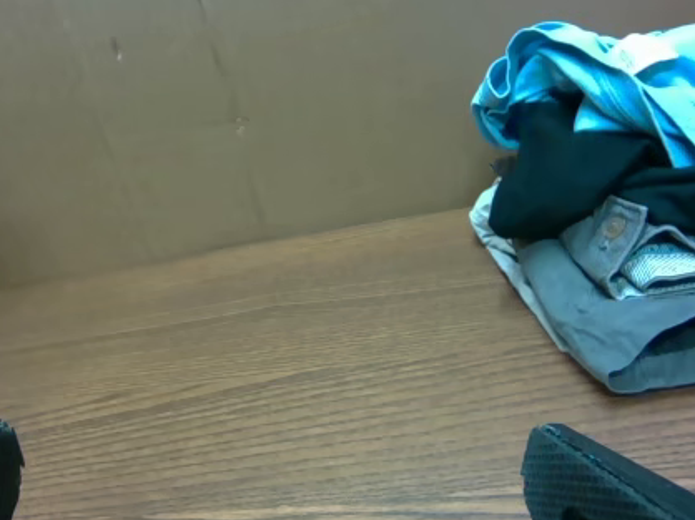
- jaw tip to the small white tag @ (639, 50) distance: 38.0 cm.
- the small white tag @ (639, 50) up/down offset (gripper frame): 4.7 cm up.
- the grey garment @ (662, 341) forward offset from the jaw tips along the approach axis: 18.4 cm.
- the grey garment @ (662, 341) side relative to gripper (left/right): Right.
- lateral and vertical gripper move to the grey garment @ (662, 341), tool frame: 22.0 cm right; 10.0 cm down.
